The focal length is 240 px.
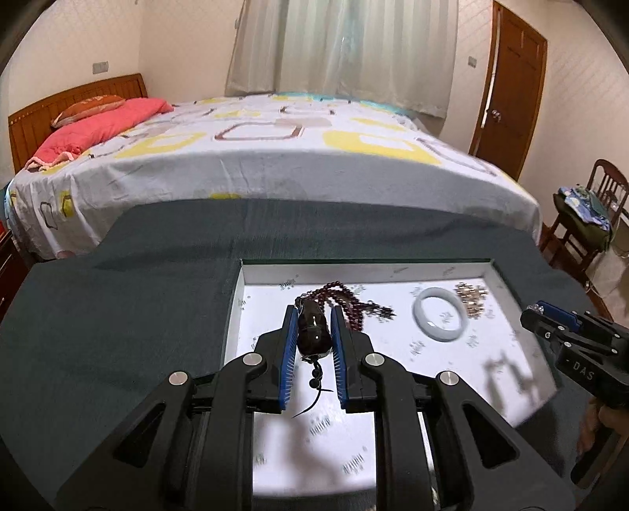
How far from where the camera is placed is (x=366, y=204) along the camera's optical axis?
444mm

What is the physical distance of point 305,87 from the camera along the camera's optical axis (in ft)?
4.68

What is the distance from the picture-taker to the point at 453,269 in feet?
0.91

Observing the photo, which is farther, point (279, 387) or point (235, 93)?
point (235, 93)

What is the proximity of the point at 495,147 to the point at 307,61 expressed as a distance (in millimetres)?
1830

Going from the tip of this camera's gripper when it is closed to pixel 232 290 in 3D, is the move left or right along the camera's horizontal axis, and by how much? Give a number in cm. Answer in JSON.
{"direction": "left", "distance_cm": 7.6}

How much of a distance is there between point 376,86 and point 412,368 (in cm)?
180.3

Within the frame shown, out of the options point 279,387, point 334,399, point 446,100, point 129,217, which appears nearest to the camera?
point 279,387

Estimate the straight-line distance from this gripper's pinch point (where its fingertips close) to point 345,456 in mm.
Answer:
120

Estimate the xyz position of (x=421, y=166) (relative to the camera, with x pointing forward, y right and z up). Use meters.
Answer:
(0.432, 0.214, 0.175)

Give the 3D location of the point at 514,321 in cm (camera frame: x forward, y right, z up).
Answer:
(22.2, 25.4, -8.6)

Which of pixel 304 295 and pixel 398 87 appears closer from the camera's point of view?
pixel 304 295

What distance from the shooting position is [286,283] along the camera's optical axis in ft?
0.86

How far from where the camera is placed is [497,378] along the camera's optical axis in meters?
0.18

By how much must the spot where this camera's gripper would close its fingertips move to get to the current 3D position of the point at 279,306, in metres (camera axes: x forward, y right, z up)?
(0.110, -0.035, -0.019)

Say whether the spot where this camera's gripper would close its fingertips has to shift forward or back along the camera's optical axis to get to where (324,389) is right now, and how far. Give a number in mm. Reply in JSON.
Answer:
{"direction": "forward", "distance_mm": 47}

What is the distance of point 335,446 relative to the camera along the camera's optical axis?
0.14 m

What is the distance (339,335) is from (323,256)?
0.771ft

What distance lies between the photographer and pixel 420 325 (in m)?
0.23

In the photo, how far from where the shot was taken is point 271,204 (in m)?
0.42

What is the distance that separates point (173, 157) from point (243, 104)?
2.934ft

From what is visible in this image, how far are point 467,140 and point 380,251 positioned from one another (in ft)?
6.96

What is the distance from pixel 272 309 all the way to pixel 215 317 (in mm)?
60

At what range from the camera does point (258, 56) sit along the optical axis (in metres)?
1.26

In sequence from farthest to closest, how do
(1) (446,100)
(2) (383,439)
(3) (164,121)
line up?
(1) (446,100) > (3) (164,121) > (2) (383,439)

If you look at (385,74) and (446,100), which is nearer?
(385,74)

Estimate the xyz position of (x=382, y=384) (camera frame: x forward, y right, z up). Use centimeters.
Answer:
(6.2, 2.0, -3.8)
